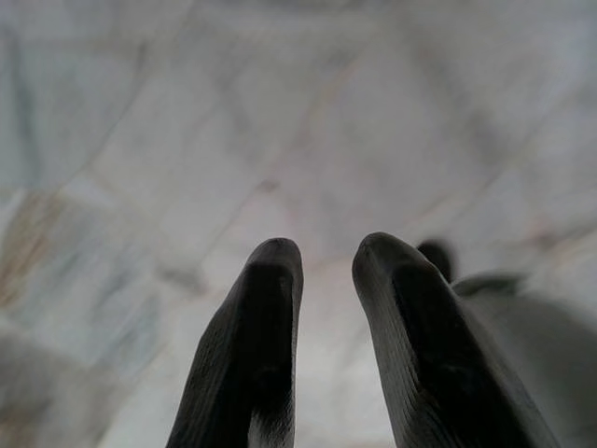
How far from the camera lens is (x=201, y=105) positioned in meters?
0.780

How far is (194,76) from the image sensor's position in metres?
0.789

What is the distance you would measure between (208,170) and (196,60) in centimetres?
23.8

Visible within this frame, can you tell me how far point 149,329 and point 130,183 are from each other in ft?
1.019

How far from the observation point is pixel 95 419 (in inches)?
32.82

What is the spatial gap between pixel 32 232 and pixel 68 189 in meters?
0.133

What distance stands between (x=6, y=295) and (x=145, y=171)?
0.439 meters

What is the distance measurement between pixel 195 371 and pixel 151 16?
934 mm

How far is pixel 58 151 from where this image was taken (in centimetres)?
84.3

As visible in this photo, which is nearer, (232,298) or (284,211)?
(232,298)

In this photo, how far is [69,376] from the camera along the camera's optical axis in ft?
2.762

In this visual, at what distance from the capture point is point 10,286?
85.7 cm

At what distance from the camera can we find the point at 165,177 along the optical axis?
792 millimetres

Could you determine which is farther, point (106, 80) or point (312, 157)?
point (106, 80)

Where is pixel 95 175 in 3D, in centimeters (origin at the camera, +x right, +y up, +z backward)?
(-45.1, 10.5, -82.7)

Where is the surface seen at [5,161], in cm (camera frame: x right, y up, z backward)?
(-67.8, 14.0, -86.3)

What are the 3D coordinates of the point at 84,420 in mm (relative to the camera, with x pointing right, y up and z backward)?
(-483, -438, -838)

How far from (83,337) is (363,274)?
91.8 centimetres

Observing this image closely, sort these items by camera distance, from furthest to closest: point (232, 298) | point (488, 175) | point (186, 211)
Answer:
point (186, 211), point (488, 175), point (232, 298)

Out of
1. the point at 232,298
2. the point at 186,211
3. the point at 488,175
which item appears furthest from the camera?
the point at 186,211

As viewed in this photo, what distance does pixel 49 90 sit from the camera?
0.849m

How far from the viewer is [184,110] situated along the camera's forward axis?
790 mm

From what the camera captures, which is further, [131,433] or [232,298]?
[131,433]
